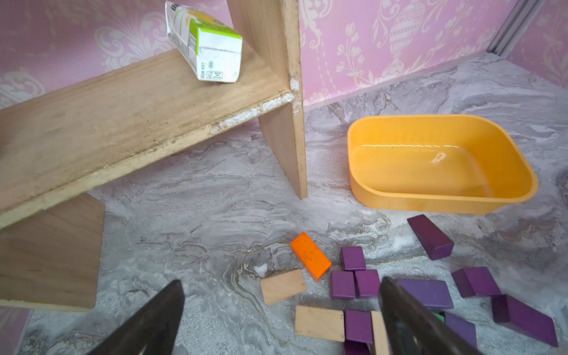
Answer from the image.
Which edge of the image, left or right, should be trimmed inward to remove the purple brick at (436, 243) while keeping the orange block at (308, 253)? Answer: right
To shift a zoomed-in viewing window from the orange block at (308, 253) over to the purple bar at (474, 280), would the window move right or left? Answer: right
